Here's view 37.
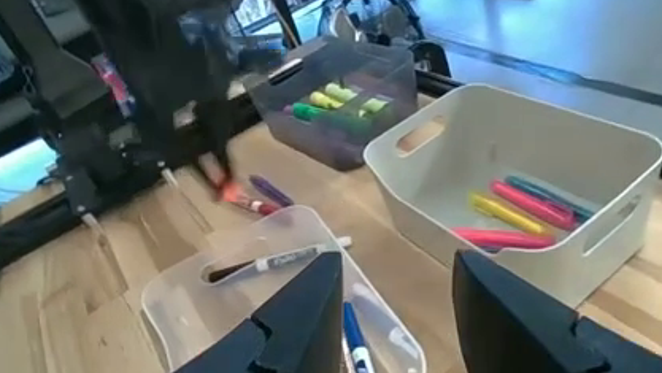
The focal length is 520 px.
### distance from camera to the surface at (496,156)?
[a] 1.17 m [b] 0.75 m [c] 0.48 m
[c]

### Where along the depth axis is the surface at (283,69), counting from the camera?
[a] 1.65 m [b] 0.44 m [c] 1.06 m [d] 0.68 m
[d]

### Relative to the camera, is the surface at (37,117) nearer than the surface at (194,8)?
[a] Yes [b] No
[b]

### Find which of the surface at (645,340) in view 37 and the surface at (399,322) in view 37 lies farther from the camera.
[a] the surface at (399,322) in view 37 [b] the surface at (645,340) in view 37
[a]

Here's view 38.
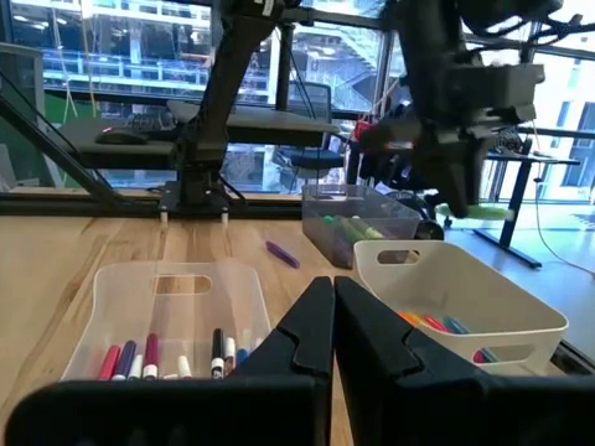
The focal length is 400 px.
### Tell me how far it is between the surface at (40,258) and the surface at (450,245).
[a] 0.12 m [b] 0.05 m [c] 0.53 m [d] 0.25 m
[c]

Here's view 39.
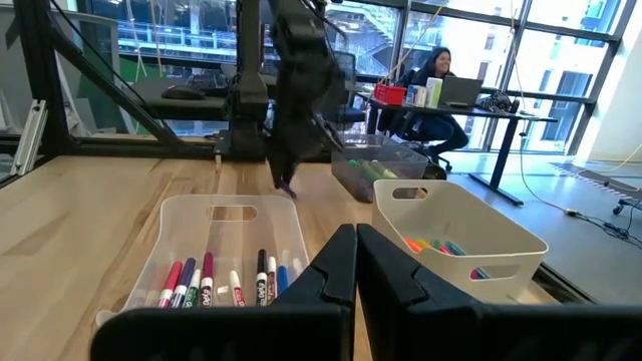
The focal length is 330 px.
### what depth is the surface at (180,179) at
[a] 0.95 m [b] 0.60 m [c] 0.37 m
[b]

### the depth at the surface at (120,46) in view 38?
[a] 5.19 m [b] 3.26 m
[b]

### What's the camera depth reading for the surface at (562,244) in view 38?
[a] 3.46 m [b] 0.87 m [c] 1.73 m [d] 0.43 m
[a]

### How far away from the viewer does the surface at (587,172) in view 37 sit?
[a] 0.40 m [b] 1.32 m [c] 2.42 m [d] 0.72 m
[a]

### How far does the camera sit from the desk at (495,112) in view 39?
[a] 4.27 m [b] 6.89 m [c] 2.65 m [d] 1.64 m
[c]

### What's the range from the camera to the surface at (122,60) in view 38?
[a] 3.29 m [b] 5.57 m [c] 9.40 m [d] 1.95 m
[a]

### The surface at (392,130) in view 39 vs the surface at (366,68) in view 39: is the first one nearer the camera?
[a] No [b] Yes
[b]

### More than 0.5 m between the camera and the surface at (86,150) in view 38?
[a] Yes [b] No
[a]

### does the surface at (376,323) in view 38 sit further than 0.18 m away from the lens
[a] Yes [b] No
[b]

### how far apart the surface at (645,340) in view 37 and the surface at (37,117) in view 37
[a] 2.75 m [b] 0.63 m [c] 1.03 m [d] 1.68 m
[b]

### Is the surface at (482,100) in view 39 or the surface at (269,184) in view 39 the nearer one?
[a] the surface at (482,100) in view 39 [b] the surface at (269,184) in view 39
[b]

